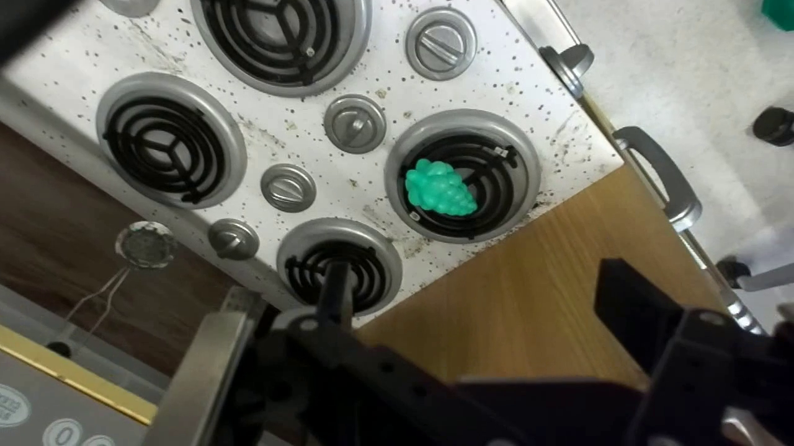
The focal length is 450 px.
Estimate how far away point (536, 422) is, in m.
0.085
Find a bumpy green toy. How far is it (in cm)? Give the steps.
Location: (440, 188)
Edge pixels: (404, 182), (471, 193)
Size in the image = √((471 - 404)² + (193 - 182)²) = 68 px
Actual size ≈ 5.5 cm
Depth = focal length × actual size / size in the image = 450 × 5.5 / 68 = 36.4 cm
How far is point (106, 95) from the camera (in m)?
0.393
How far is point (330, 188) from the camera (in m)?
0.425
